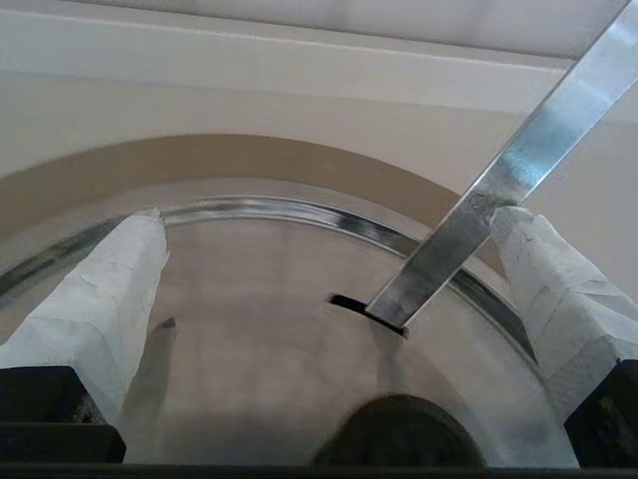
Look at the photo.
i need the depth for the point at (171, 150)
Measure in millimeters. I'd say 200 mm.
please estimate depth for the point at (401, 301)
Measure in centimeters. The camera is 12.8 cm from the point at (401, 301).
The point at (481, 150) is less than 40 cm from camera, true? Yes.
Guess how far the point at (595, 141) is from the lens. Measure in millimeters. It's roughly 282 mm from the lens.
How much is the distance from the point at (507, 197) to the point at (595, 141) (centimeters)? It comes to 22.6 cm.
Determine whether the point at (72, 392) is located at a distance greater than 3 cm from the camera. Yes.
